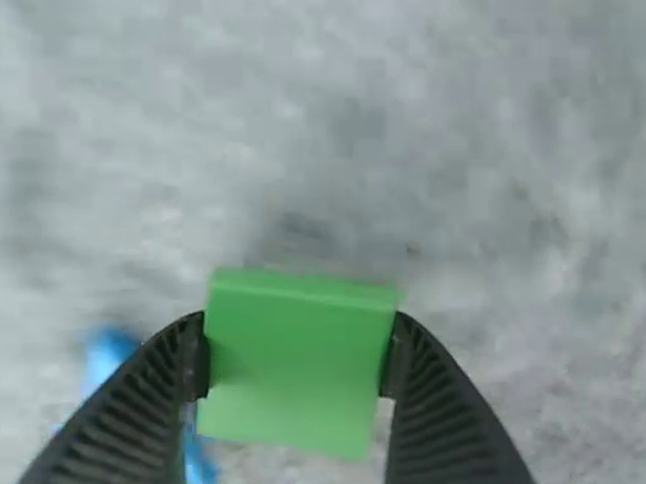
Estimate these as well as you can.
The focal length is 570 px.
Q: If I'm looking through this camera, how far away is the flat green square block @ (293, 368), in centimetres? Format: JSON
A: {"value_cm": 12}
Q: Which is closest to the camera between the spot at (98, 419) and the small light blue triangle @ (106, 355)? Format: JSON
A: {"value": "spot at (98, 419)"}
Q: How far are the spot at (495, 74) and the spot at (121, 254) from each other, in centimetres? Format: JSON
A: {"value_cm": 9}
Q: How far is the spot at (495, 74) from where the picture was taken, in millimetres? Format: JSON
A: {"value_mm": 121}
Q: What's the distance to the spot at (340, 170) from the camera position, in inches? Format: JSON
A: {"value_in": 5}
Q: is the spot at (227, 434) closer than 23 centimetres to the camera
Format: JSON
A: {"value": true}
